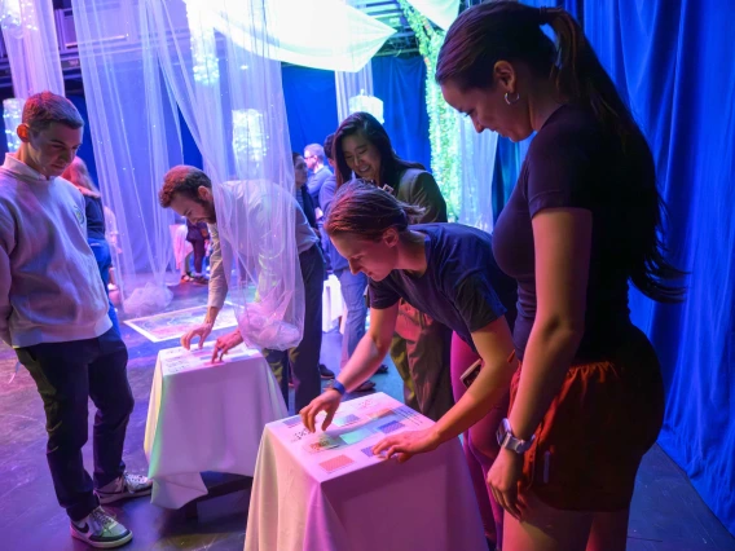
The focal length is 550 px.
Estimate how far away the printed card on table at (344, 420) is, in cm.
129.5
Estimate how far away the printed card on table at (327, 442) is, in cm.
116.5
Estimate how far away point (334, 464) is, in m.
1.065
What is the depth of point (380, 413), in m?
1.313
